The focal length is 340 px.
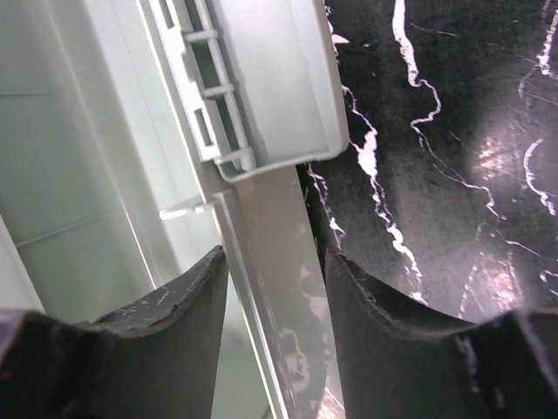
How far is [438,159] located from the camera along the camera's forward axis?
193 millimetres

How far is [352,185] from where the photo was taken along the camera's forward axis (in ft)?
0.725

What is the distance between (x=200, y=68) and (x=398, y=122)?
12.1 cm

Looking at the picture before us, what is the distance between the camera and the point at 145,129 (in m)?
0.276

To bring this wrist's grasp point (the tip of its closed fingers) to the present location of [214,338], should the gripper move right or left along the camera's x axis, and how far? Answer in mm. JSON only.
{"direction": "left", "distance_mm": 21}

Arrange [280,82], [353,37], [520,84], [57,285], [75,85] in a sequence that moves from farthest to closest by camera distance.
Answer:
[75,85], [57,285], [353,37], [520,84], [280,82]

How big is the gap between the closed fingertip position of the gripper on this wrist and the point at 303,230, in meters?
0.074

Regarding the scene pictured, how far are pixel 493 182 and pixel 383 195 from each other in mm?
60

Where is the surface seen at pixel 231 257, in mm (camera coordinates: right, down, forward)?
(-21, 18, 139)

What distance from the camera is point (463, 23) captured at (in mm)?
169

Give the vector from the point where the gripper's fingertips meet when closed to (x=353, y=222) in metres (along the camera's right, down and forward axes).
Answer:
(0.049, -0.013, 0.079)

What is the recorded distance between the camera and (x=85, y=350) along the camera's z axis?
4.5 centimetres

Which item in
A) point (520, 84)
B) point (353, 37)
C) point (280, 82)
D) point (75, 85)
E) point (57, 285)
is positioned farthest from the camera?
point (75, 85)

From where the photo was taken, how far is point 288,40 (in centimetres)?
11.3

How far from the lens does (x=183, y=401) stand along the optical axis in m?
0.081

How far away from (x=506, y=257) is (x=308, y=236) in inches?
4.60

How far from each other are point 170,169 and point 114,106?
2.81 inches

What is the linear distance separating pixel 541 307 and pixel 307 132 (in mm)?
177

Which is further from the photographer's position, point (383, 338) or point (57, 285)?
point (57, 285)

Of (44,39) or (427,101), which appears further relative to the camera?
(44,39)

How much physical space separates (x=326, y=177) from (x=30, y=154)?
228mm

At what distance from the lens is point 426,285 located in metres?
0.219

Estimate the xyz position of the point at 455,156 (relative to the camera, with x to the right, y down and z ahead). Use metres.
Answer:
(0.097, -0.032, 0.189)

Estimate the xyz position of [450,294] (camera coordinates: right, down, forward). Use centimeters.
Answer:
(10.6, 5.1, 21.4)

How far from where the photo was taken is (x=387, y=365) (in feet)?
0.210

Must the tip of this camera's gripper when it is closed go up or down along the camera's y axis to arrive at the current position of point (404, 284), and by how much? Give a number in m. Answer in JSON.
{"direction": "down", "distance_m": 0.028}

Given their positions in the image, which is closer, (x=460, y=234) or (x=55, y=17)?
(x=460, y=234)
